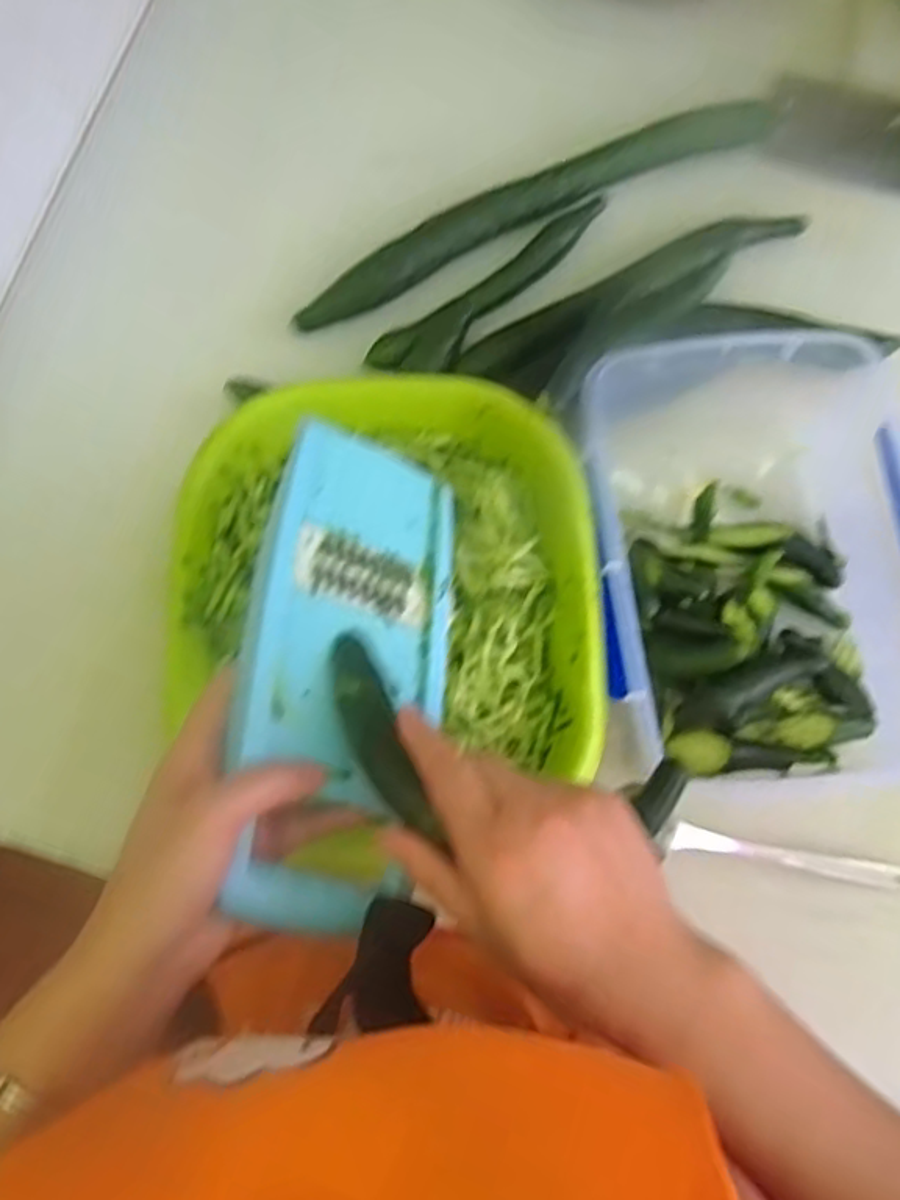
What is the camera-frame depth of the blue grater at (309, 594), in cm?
46.3
